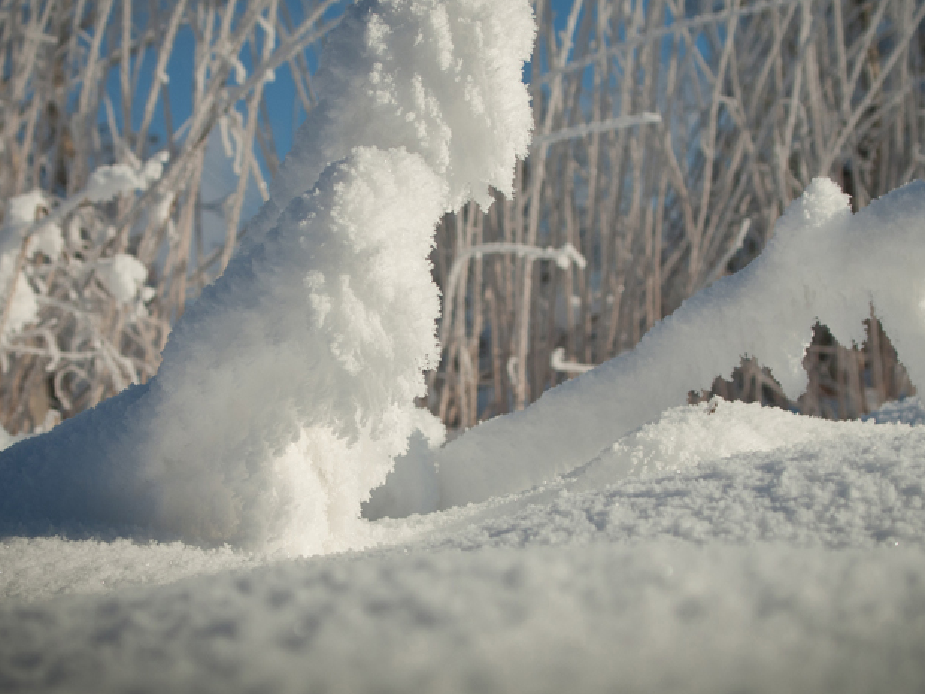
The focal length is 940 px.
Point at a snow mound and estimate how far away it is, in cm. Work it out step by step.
Position in the image: (285, 306)
Endpoints: (88, 533), (530, 8)
Size in pixels = √((530 - 88)² + (533 - 8)²) = 686 px
True size ≈ 38.0 cm
Distance from the camera = focal length · true size / size in pixels = 940 · 38.0 / 686 = 52.1 cm
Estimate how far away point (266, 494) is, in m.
0.519
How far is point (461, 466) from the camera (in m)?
0.720
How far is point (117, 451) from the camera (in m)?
0.527
